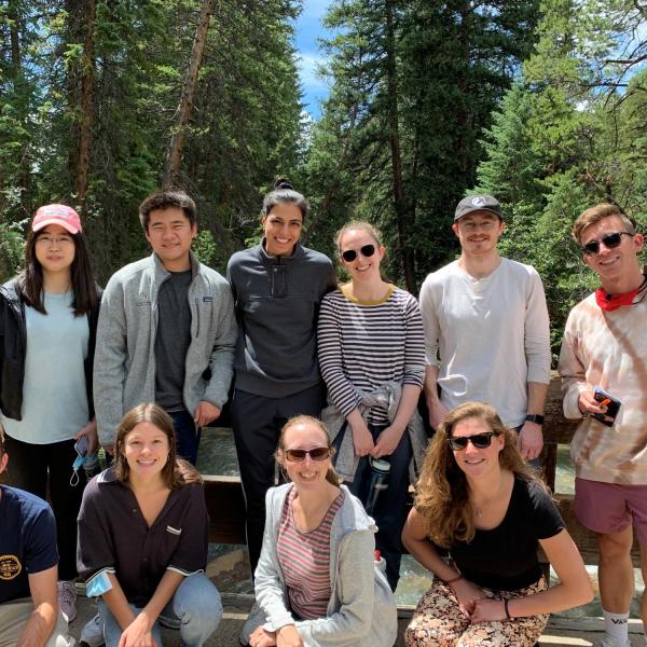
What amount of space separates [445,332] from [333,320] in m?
0.54

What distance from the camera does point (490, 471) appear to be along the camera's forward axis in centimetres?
256

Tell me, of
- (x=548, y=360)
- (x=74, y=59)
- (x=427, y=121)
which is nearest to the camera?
(x=548, y=360)

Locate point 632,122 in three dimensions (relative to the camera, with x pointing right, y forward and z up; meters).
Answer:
(5.91, 12.24, 3.85)

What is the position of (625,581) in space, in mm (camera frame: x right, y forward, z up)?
(1336, 2826, -1141)

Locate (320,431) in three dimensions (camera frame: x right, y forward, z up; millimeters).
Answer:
(-11, 2518, -427)

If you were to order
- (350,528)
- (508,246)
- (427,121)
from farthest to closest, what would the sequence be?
(427,121) > (508,246) > (350,528)

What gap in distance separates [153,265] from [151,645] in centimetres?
163

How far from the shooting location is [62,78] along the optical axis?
42.8ft

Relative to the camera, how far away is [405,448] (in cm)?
296

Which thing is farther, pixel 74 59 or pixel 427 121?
pixel 427 121

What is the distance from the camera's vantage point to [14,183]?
1316 cm

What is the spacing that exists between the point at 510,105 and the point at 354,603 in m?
18.0

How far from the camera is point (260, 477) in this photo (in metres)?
3.03

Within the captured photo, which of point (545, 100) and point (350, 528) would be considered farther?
point (545, 100)

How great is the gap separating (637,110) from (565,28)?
6.80 ft

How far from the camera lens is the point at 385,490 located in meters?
2.92

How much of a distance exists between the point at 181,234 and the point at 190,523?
132cm

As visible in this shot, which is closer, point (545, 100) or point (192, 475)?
point (192, 475)

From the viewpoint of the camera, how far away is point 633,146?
40.2ft

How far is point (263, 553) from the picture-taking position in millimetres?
2600

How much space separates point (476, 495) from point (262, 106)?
54.8 feet

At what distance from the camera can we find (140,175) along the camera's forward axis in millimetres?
15086
